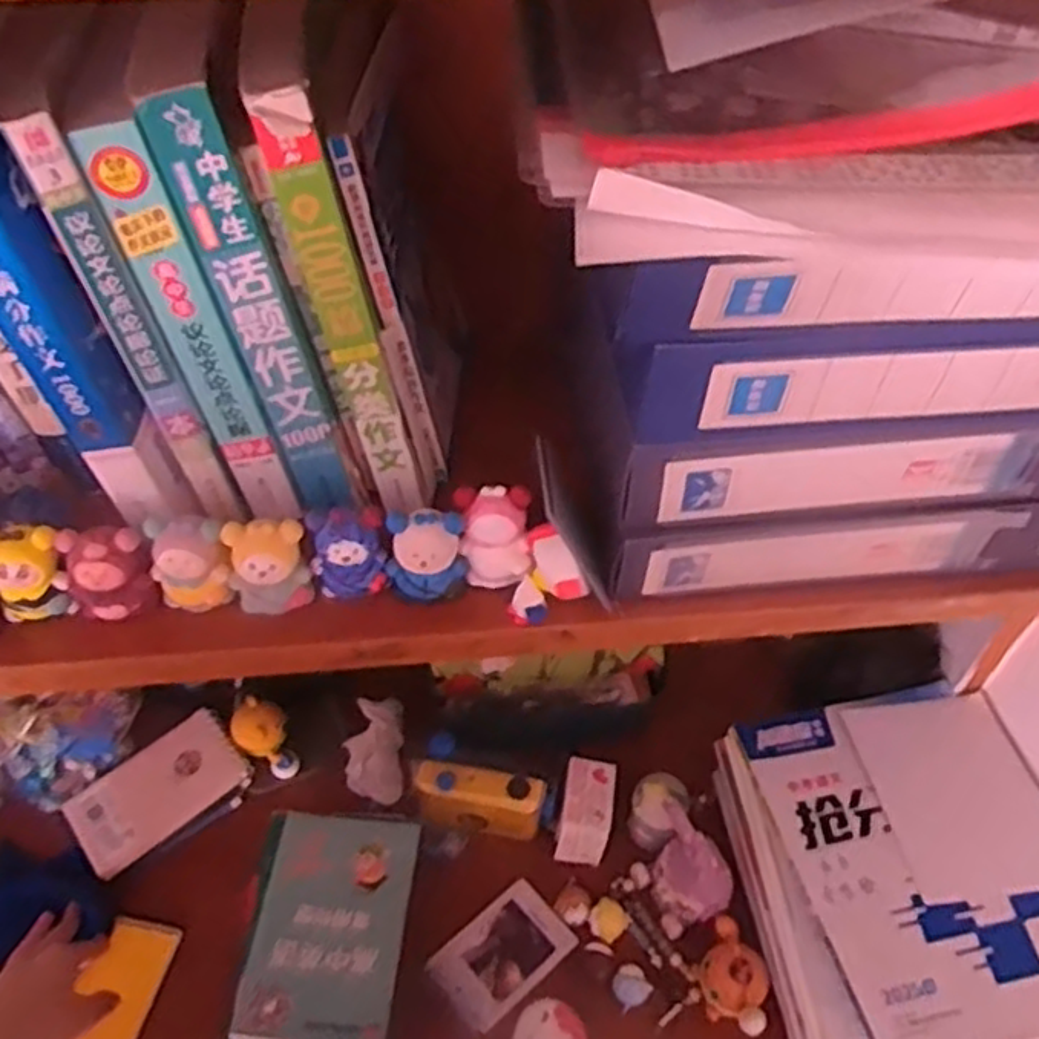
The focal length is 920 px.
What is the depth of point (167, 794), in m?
0.740
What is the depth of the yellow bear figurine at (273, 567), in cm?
46.0
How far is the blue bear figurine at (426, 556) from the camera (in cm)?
46.1
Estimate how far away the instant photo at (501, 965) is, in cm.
69.2
